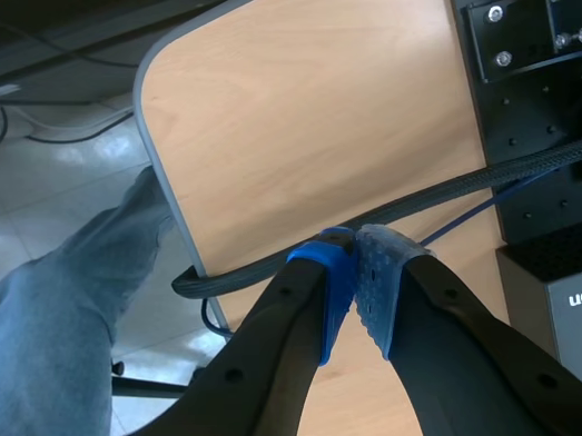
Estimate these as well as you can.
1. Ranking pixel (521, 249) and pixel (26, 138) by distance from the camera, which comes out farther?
Looks like pixel (26, 138).
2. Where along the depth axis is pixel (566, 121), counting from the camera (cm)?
Estimated at 32.2 cm.
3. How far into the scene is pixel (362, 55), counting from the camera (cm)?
Depth: 31.9 cm.
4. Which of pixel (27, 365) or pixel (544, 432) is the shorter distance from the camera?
Pixel (544, 432) sits closer.
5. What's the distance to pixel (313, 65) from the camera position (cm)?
32.0 cm from the camera.
